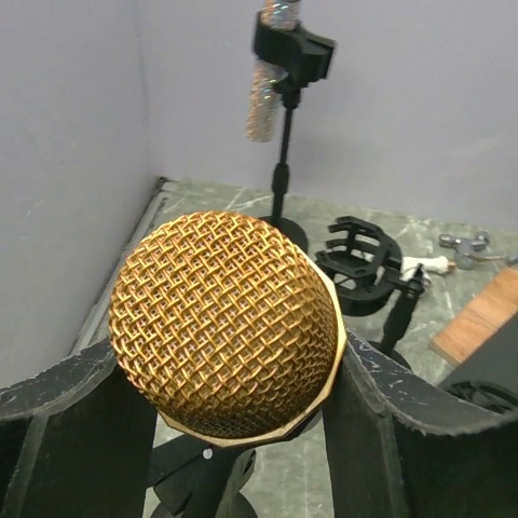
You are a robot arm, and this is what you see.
### How wide do my fingers need to spread to hold the gold microphone? A rough figure will do.
About 52 millimetres, judging by the image.

### distance from camera to the gold microphone? A rough figure will do.
Looks like 92 millimetres.

